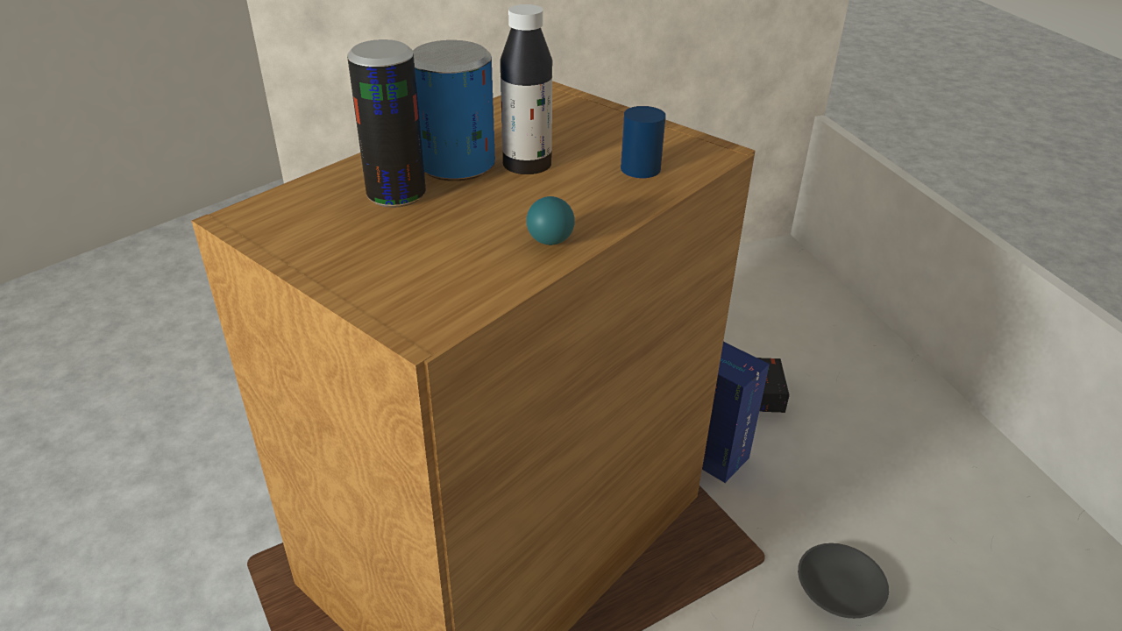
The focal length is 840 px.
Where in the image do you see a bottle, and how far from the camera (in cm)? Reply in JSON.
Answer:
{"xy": [526, 93], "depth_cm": 75.1}

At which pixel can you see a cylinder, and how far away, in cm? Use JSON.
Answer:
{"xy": [642, 141], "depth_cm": 77.5}

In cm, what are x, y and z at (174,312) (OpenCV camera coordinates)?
(-128.2, -1.0, 279.9)

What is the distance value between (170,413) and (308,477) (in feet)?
5.98

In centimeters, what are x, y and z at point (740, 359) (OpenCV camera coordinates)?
(23.6, 5.8, 110.9)

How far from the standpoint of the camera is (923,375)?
1362 mm

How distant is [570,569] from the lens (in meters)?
0.91

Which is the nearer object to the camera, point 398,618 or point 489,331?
point 489,331

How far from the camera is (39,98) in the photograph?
9.046 ft

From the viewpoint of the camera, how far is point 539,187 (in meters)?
0.78

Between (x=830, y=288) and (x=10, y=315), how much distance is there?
2609 mm

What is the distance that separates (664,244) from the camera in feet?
2.54

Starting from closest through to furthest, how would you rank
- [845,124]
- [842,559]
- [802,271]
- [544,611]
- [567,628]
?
[544,611] → [567,628] → [842,559] → [802,271] → [845,124]

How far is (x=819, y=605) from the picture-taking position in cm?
99.1

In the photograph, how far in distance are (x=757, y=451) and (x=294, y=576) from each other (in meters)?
0.65

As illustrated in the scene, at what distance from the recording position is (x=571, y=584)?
934 mm

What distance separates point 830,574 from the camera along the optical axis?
1048mm

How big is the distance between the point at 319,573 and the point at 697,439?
473mm

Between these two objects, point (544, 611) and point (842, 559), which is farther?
point (842, 559)
